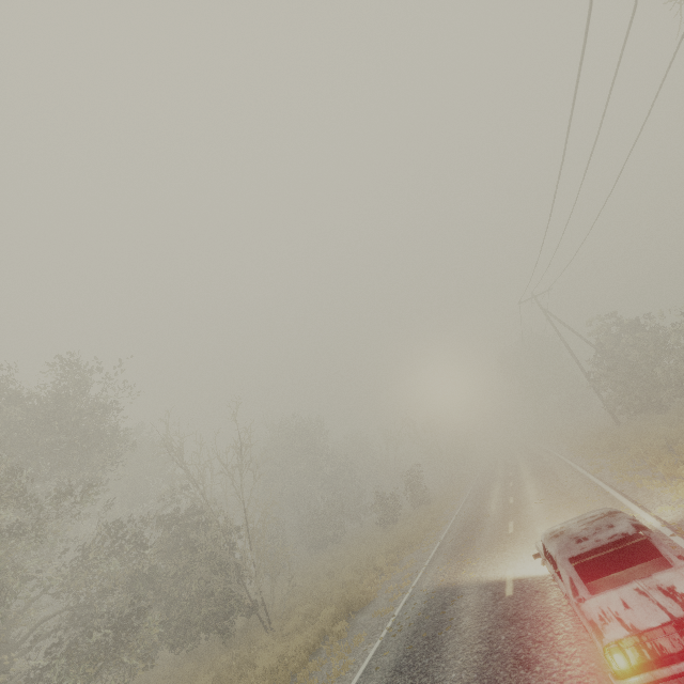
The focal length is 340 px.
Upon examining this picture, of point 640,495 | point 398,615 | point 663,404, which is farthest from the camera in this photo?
point 663,404

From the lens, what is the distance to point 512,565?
9312 millimetres

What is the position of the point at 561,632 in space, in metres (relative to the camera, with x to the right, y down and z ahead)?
(3.72, 4.91, 5.79)

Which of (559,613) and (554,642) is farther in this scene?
(559,613)

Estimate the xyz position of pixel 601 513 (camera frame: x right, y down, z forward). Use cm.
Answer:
(434, 287, 573)

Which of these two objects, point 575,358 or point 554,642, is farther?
point 575,358

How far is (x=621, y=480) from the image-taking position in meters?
12.8

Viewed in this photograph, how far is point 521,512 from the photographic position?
14.2m

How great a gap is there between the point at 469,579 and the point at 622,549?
5.51m

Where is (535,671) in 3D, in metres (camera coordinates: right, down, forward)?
(2.93, 4.98, 5.17)

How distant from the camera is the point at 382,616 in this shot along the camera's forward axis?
35.4 feet

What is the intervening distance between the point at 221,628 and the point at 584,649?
615 inches

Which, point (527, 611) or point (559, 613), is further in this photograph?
point (527, 611)

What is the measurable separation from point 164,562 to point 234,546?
4767mm

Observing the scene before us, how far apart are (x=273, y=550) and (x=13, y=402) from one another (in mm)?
21874

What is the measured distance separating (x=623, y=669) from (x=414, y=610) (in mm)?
7171

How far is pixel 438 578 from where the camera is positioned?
11141mm

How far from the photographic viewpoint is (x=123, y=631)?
13031 mm

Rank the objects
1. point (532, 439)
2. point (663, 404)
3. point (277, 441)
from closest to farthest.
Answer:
point (663, 404)
point (277, 441)
point (532, 439)

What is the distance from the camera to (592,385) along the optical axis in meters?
26.5

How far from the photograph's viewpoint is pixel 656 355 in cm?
2075

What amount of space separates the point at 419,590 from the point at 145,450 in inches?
1111
